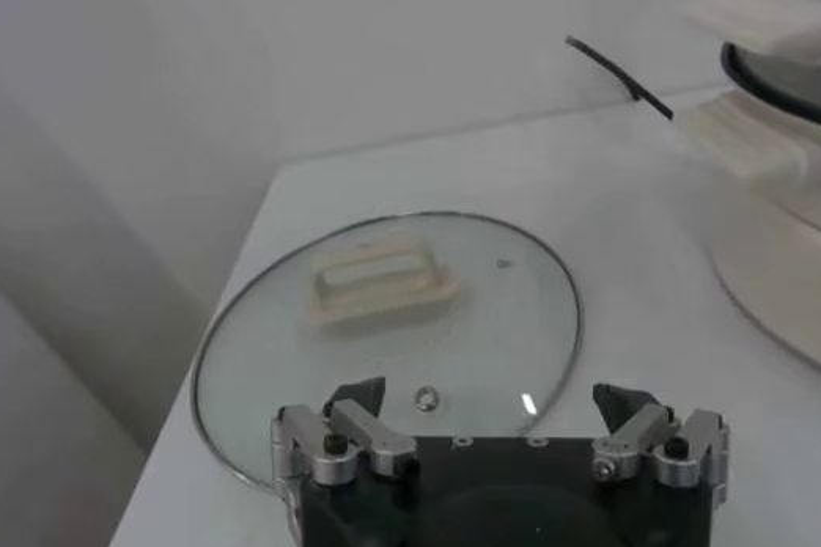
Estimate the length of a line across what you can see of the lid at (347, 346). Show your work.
Physical span ≈ 27.9 cm
Endpoints: (194, 377), (578, 300)
Span in pixels = √((578 − 194)² + (377 − 300)²) = 392 px
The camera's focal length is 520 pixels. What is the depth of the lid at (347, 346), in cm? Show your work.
Distance from the camera = focal length × physical span ÷ span in pixels = 520 × 27.9 ÷ 392 = 37.0 cm
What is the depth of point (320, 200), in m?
0.552
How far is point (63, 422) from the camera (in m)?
0.595
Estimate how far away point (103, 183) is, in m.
0.622
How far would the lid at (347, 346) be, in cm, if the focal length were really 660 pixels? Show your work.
Distance from the camera = focal length × physical span ÷ span in pixels = 660 × 27.9 ÷ 392 = 47.0 cm
